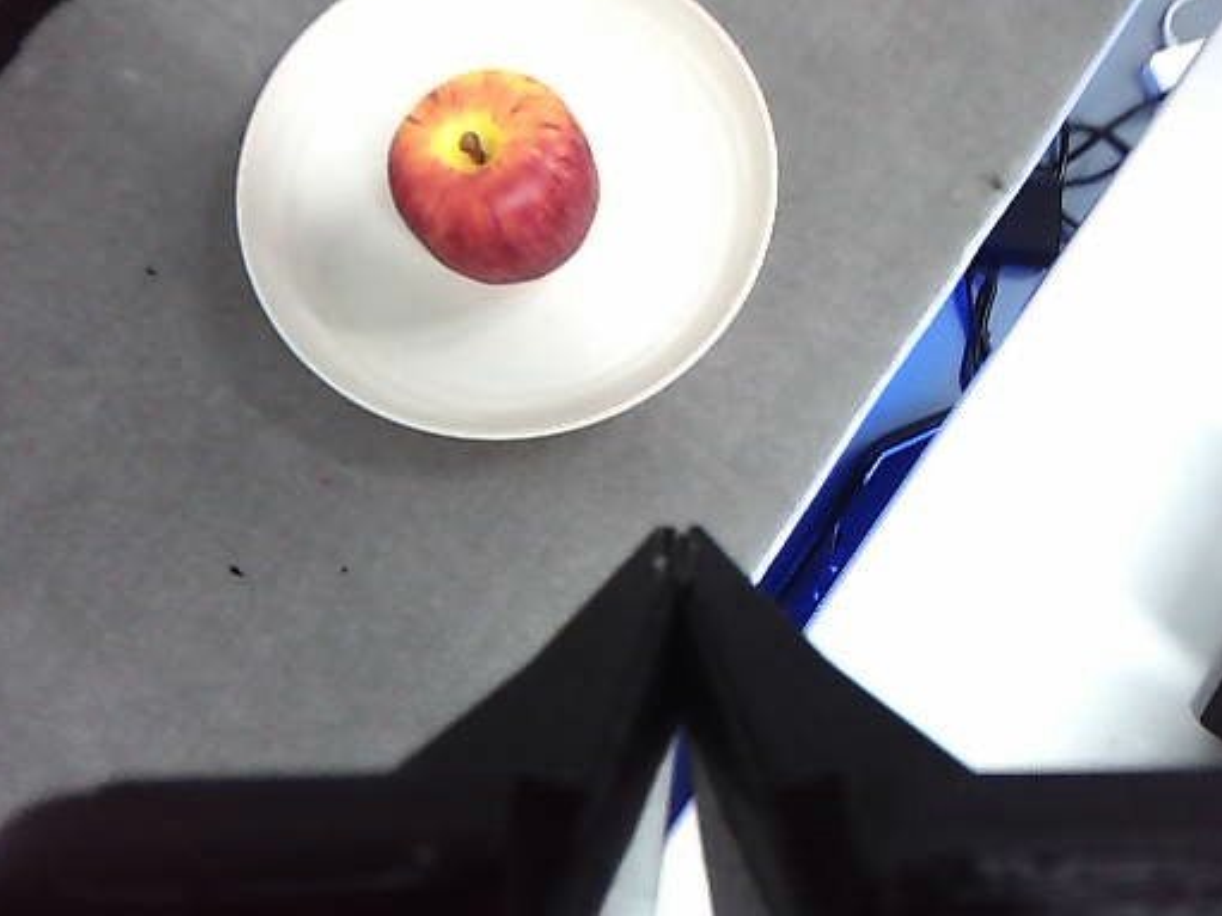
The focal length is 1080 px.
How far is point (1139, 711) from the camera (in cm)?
37.0
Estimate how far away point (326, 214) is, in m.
0.409
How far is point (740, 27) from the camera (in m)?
0.445
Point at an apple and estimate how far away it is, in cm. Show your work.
Location: (493, 168)
Edges: (420, 100), (573, 252)
Span in the image = sqrt((573 - 420)^2 + (252 - 100)^2) = 216 px
True span: about 7.3 cm
Depth = focal length * true span / span in the image = 1080 * 7.3 / 216 = 36.5 cm
